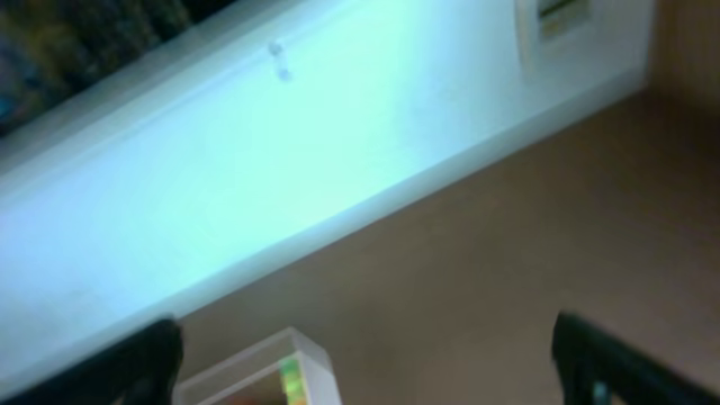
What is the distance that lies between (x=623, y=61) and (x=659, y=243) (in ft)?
1.147

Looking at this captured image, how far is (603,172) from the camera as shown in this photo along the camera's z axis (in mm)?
578

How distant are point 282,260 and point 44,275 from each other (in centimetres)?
41.3

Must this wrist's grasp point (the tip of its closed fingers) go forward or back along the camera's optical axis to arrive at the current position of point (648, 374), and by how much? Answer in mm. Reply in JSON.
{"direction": "back", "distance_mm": 30}

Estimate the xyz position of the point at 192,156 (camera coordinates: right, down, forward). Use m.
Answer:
(-0.255, -0.069, 0.567)

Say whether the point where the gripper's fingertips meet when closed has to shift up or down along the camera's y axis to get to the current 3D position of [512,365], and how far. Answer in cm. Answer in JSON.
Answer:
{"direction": "down", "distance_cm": 16.9}

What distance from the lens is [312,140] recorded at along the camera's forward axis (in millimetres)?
596

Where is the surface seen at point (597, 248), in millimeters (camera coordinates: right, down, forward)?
(336, 65, 504)

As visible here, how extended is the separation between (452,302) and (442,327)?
4.2 cm

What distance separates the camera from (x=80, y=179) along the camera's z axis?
0.547 m

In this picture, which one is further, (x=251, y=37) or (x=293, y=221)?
(x=293, y=221)

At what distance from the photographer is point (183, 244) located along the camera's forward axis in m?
0.666

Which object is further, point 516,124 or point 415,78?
point 516,124

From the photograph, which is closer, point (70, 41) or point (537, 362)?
point (537, 362)

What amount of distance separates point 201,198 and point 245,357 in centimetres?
27.1

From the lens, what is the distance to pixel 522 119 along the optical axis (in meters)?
0.665

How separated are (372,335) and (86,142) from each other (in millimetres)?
503

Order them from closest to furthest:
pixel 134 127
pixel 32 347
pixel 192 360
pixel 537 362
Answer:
1. pixel 537 362
2. pixel 134 127
3. pixel 192 360
4. pixel 32 347

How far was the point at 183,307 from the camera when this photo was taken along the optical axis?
75.7 centimetres

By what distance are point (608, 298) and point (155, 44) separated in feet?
2.280

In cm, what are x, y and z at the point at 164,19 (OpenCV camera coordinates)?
(-26.3, -24.9, 49.6)

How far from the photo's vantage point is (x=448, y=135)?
2.134 ft

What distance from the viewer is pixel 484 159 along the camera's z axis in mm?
702

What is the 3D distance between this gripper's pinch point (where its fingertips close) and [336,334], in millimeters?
514

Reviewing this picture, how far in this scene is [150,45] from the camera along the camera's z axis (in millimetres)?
510

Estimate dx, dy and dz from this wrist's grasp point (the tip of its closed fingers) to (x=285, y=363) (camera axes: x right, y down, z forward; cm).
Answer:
(-9.5, 18.2, 39.0)

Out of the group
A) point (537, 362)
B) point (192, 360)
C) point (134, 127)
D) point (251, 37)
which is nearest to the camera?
point (537, 362)
